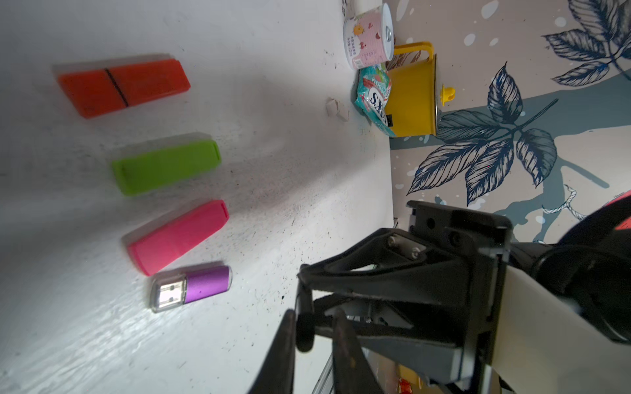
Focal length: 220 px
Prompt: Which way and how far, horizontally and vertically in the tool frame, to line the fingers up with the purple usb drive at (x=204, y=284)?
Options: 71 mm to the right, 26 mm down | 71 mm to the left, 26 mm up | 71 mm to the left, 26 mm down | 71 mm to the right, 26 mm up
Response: 71 mm to the left, 26 mm down

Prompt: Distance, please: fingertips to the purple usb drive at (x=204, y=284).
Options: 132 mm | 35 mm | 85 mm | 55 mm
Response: 85 mm

